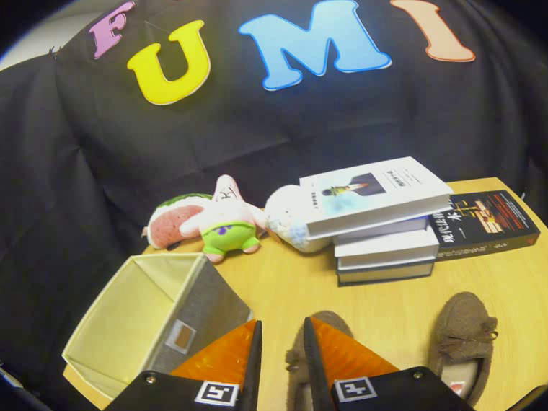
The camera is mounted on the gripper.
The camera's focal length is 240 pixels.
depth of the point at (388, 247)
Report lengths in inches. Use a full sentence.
The point at (388, 247) has a depth from the camera of 13.0 in.
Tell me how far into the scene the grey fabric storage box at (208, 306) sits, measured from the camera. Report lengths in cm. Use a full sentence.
Measured from the camera, the grey fabric storage box at (208, 306) is 27.3 cm away.
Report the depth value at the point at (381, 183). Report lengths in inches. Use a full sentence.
The camera sees the point at (381, 183) at a depth of 15.3 in.
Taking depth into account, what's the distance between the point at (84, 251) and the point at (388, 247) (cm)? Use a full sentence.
The point at (84, 251) and the point at (388, 247) sit about 114.9 cm from each other.
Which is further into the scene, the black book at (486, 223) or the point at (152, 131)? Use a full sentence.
Looking at the black book at (486, 223) and the point at (152, 131), the one further back is the point at (152, 131).
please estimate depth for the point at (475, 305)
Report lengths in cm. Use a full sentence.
The distance from the camera to the point at (475, 305) is 19.0 cm.
